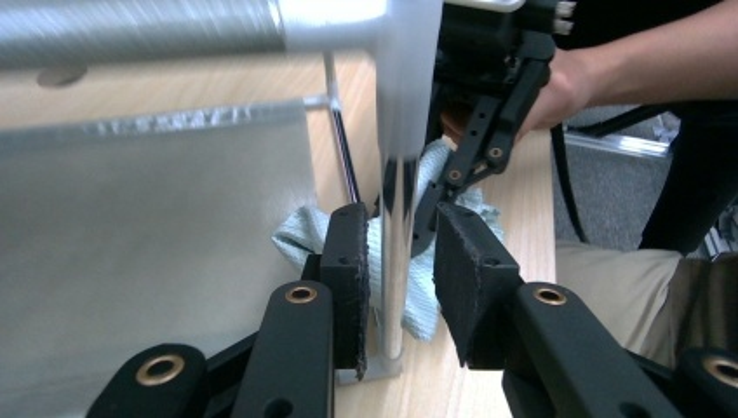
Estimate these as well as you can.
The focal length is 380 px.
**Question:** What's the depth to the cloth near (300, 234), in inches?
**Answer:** 7.0 in

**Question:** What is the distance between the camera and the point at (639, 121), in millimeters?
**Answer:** 1232 mm

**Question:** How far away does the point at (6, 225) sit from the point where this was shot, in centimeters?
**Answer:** 28.0 cm

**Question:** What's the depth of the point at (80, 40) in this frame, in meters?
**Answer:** 0.057 m

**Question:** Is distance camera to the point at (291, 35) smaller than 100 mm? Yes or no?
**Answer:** yes

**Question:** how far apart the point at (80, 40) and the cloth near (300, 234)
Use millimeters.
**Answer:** 127 mm

